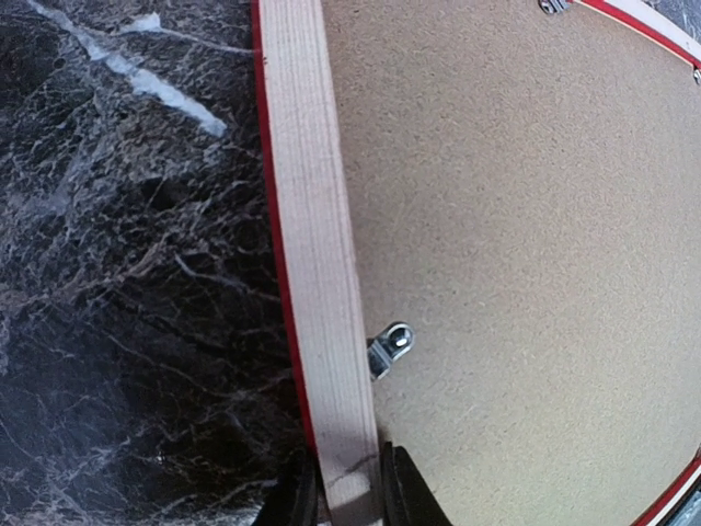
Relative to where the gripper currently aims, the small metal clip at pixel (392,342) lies 12 mm to the right and 24 mm up.
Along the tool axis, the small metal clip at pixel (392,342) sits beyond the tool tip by 24 mm.
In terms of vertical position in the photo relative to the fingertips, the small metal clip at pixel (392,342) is further up.
